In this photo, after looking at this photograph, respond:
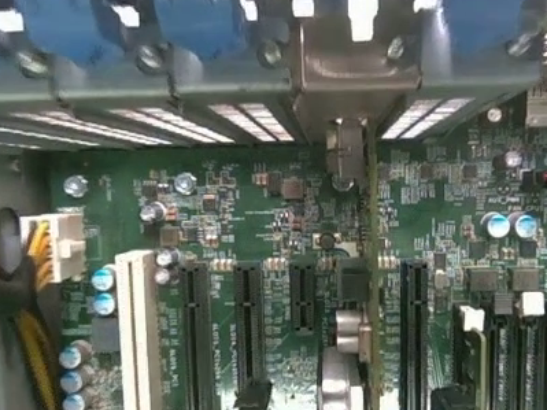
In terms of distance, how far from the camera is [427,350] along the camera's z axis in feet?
0.635

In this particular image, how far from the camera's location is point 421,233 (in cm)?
19.5

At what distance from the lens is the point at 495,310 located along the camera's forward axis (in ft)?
0.576

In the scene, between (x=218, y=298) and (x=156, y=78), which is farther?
(x=218, y=298)

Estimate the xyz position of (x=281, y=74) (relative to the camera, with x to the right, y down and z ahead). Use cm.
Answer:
(0.2, -2.2, 9.3)

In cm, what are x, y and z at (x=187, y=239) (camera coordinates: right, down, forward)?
(-3.2, 1.3, 20.6)

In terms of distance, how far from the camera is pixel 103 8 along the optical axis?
8.5 centimetres

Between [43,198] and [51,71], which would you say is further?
[43,198]

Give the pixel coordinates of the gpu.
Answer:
[350, 354]

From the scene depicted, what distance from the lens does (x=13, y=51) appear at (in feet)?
0.311

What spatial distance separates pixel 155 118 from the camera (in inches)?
5.00

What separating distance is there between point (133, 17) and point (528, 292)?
151 millimetres

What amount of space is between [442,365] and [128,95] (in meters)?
0.154

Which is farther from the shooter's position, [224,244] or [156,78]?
[224,244]

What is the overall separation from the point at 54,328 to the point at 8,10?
145 millimetres

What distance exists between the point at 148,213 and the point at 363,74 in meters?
0.125

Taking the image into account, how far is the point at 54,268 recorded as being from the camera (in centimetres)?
18.8

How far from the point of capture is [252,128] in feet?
0.490
